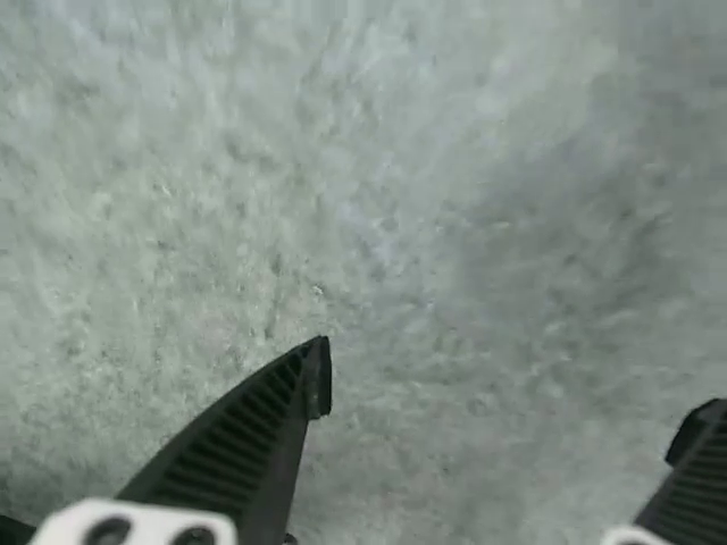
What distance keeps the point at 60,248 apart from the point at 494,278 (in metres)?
0.173

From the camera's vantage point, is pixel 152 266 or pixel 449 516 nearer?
pixel 152 266

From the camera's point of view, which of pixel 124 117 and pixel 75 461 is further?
pixel 75 461

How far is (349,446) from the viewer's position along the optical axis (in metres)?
0.228

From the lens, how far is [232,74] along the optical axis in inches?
7.38

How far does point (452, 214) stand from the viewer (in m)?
0.203

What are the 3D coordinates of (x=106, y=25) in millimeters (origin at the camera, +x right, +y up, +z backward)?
(-95, 88, -182)

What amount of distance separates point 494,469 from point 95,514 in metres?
0.197

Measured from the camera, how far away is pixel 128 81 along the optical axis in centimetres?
18.6

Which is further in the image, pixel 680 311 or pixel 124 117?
pixel 680 311

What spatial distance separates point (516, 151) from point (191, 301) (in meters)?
0.142

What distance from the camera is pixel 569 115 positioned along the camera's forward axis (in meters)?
0.196

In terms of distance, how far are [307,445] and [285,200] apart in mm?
109

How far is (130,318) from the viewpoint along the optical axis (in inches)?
8.22

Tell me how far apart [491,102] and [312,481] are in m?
0.178

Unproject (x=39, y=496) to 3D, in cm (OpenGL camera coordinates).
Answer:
(-15.0, -10.1, -22.9)

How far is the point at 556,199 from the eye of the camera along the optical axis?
204 millimetres

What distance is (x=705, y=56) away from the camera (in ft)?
0.634

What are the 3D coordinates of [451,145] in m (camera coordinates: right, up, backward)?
(0.030, 0.049, -0.197)

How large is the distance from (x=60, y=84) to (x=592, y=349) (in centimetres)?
23.4

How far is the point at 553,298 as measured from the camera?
21.4 cm
